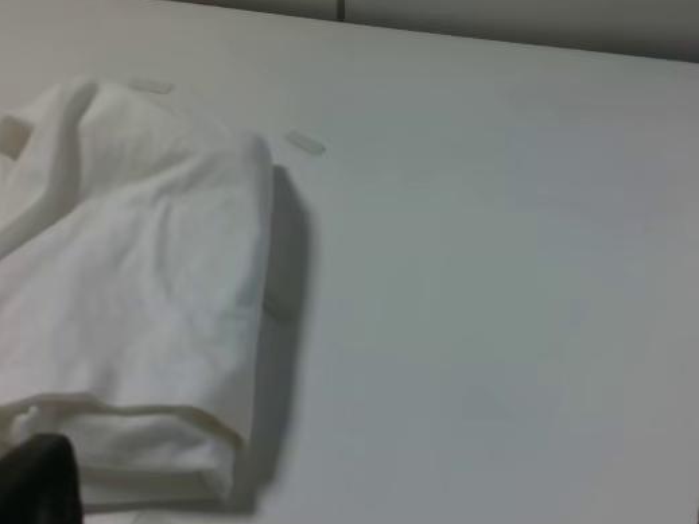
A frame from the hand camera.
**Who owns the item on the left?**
Can't tell from the photo

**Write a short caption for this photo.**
A folded piece of white fabric lies on a plain, pale surface.

**Of the spot at pixel (511,187) and the spot at pixel (655,418), which has the smaller depth?**
The spot at pixel (655,418)

**Find the distance between the shirt at (111,264) and the camera. (in centimetres)**
39.3 centimetres

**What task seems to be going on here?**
Probably folding or handling cloth

**Is the separation between the spot at pixel (625,400) and the camera under 81 centimetres? Write 1 for yes and 0 for no.**
1

